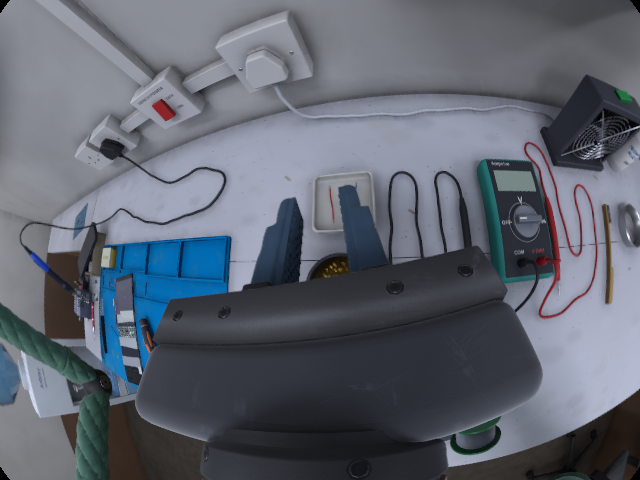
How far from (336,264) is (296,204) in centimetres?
10.6

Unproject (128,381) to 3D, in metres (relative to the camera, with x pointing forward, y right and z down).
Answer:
(0.307, -0.391, 0.289)

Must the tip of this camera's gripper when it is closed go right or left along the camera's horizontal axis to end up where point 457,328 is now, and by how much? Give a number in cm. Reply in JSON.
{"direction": "right", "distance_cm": 3.0}

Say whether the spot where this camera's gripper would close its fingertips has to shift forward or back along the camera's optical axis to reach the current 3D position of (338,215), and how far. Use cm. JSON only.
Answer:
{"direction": "forward", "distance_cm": 11.2}

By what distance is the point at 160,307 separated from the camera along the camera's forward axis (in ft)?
1.027

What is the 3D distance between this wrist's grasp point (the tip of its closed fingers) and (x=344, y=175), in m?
0.127

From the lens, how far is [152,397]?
4.4 centimetres

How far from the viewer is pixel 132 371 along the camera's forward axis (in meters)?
0.307

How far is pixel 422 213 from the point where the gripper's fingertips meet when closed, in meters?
0.143

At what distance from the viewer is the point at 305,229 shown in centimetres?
27.4

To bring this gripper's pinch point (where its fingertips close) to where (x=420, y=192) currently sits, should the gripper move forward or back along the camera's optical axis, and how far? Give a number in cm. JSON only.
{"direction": "forward", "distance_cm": 9.4}

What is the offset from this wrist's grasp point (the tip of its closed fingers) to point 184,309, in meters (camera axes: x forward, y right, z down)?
(-0.080, -0.047, 0.047)

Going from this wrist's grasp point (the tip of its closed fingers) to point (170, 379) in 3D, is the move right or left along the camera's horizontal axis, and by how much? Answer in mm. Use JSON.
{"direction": "left", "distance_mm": 42}

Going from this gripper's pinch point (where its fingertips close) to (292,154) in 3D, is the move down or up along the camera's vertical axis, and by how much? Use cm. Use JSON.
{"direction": "up", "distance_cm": 9.2}

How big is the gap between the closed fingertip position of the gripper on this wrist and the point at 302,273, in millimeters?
129

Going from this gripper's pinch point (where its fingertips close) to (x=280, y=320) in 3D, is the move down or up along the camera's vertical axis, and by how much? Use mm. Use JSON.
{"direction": "down", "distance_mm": 44}

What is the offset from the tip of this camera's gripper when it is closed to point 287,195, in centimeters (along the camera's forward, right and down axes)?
(13.9, -4.1, -3.3)

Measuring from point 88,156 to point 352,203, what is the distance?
1.895 ft

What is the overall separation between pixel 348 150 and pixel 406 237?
0.130 metres

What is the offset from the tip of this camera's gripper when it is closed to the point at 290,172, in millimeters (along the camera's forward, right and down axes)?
(145, -38, -65)
